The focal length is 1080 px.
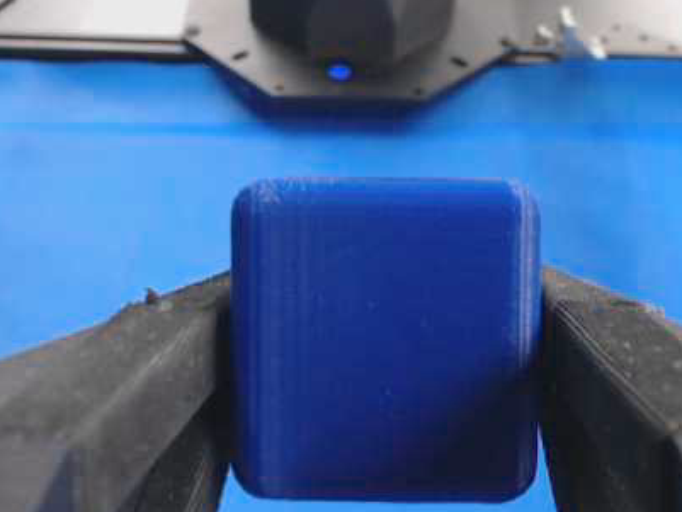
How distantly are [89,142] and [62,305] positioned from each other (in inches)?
4.82

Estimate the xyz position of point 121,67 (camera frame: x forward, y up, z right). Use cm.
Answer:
(65.0, 11.3, -13.1)

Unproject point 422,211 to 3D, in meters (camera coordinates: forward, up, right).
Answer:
(0.133, 0.005, 0.010)

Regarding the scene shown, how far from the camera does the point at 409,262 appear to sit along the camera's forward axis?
133 mm

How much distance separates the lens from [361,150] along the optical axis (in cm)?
60.8

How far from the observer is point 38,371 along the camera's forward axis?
11.2cm

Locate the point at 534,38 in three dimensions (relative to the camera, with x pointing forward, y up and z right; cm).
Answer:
(69.4, 14.0, 12.5)

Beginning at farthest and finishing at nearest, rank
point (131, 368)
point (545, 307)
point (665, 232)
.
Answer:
point (665, 232)
point (545, 307)
point (131, 368)

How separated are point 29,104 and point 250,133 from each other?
0.13m

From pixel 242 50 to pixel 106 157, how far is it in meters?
0.10

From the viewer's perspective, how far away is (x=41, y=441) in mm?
94

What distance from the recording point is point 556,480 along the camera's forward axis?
14.0 centimetres

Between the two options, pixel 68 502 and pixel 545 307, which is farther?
pixel 545 307

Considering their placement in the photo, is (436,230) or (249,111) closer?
(436,230)

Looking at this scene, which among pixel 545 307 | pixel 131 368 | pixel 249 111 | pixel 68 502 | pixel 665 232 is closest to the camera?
pixel 68 502

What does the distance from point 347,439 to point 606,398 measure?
3.5 centimetres

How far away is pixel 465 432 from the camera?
13.4 cm

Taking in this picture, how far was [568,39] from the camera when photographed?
0.66 m

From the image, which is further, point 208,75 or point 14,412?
point 208,75

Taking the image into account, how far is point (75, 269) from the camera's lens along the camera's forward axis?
0.54 m

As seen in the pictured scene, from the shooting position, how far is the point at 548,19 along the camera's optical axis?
71.3cm

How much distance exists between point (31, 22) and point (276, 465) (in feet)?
2.05
